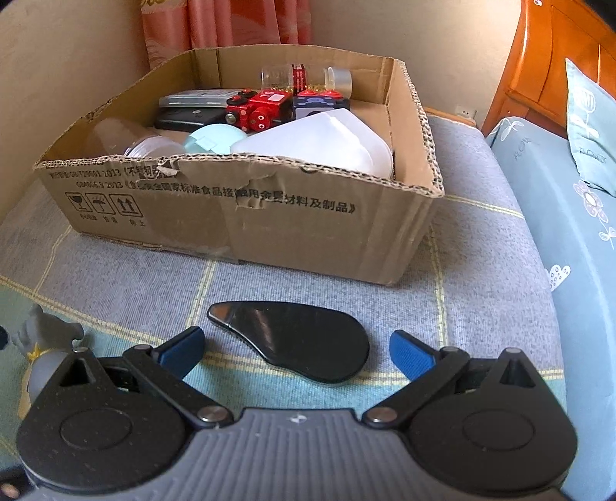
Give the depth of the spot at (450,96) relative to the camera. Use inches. 32 in
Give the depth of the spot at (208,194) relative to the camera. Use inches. 5 in
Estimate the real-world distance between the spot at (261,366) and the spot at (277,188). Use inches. 4 in
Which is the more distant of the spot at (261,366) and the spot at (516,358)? the spot at (261,366)
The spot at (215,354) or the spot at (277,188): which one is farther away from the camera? the spot at (215,354)
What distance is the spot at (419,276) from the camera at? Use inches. 7 in
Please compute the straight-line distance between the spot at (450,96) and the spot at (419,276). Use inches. 40 in
